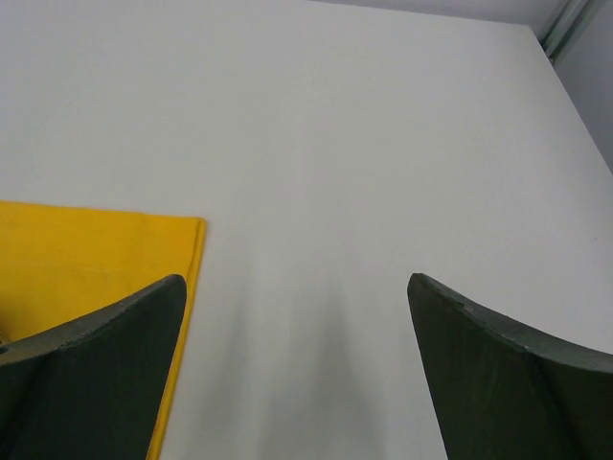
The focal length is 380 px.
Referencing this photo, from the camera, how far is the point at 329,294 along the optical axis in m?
0.237

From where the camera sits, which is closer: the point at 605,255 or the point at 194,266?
the point at 194,266

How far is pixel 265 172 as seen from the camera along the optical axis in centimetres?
28.7

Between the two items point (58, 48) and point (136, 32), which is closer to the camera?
point (58, 48)

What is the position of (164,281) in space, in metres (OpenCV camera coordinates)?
(-0.051, 0.017, 0.135)

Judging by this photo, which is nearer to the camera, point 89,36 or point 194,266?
point 194,266

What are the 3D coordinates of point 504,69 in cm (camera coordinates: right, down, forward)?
(21.1, -17.5, 39.6)

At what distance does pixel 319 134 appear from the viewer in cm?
31.5

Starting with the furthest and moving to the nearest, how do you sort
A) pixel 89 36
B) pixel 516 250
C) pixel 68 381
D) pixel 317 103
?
pixel 89 36 > pixel 317 103 > pixel 516 250 > pixel 68 381

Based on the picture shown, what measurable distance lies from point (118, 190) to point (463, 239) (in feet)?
0.818

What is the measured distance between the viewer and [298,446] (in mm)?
189

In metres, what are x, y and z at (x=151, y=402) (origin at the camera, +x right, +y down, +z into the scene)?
(-0.048, 0.053, 0.117)

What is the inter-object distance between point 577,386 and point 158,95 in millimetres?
347

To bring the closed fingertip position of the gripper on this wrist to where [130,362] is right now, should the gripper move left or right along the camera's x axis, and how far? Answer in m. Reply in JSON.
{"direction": "left", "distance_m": 0.044}

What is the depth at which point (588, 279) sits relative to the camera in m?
0.261

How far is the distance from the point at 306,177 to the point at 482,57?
0.269 meters

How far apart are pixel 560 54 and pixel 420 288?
1.528 feet

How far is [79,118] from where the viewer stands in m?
0.300

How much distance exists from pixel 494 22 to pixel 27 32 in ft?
1.668

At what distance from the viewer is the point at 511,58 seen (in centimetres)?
40.9

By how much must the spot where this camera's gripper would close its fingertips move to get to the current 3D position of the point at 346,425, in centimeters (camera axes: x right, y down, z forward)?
(2.5, 8.1, 4.7)

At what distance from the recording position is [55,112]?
302 millimetres

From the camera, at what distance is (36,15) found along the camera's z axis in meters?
0.374

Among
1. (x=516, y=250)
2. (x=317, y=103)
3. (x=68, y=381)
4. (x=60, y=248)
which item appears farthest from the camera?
(x=317, y=103)

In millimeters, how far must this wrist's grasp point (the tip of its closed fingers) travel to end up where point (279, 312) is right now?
84

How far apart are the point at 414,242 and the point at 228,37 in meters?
0.284

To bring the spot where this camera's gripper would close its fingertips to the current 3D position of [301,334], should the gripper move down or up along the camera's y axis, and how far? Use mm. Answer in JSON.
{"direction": "down", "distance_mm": 40}
